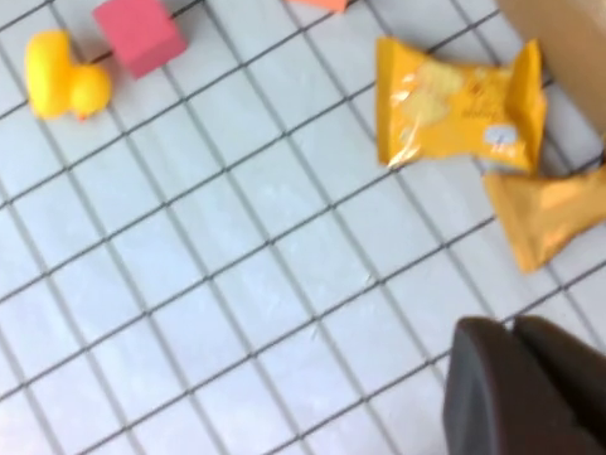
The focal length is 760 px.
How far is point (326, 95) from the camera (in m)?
0.44
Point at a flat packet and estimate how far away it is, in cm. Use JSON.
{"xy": [456, 101], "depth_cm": 40.8}
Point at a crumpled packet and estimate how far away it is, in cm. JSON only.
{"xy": [556, 216], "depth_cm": 39.3}
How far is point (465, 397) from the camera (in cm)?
10.9
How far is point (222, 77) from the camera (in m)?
0.45
